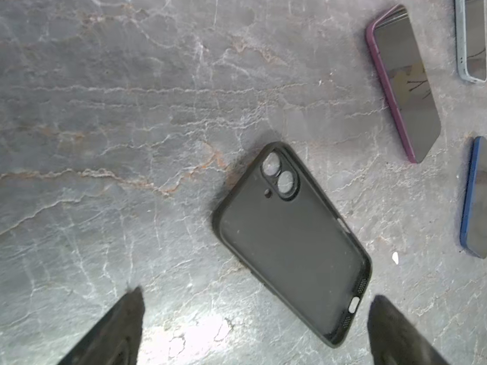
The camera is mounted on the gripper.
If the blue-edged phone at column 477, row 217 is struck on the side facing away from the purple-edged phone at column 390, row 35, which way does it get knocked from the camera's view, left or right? left
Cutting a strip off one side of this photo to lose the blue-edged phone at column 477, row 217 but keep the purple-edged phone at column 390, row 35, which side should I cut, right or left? right
